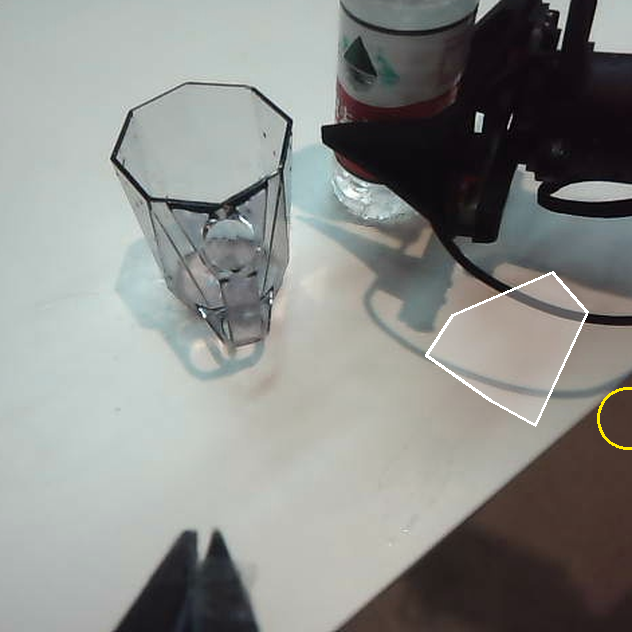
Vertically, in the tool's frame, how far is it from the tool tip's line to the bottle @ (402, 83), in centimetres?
Up 3.4 centimeters
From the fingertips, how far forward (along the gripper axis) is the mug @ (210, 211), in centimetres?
17.0 centimeters
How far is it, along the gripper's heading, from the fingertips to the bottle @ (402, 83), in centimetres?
23.5 centimeters
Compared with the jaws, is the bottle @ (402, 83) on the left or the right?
Right
